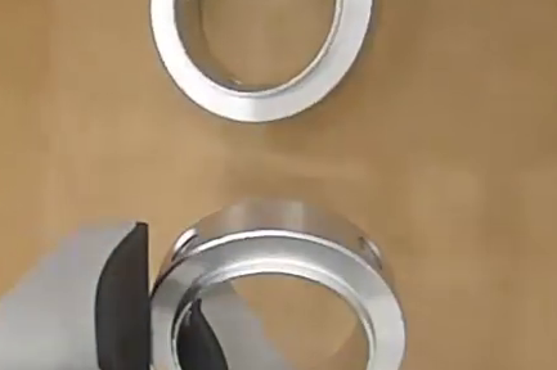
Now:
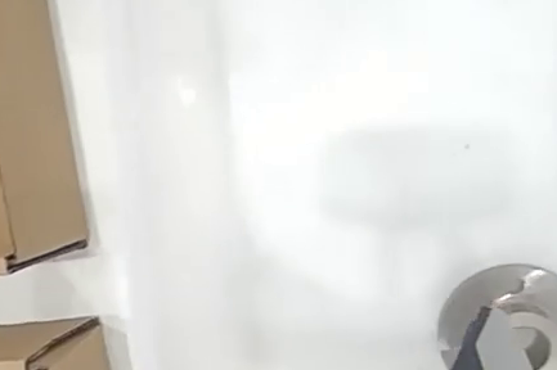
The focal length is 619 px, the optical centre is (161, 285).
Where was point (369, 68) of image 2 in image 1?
out of view
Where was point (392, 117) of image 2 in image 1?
out of view
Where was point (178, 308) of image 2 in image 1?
out of view
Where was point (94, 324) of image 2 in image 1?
out of view
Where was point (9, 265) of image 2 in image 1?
out of view
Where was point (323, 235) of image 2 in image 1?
out of view
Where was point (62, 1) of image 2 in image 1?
out of view
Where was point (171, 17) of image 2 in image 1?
out of view
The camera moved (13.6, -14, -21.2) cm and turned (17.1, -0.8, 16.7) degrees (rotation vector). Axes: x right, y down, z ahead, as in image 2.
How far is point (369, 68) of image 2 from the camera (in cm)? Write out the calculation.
In image 1: out of view, so can't triangulate
Depth by eye: about 24.3 cm
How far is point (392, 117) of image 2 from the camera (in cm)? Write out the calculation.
In image 1: out of view, so can't triangulate
Depth by eye: about 24.4 cm
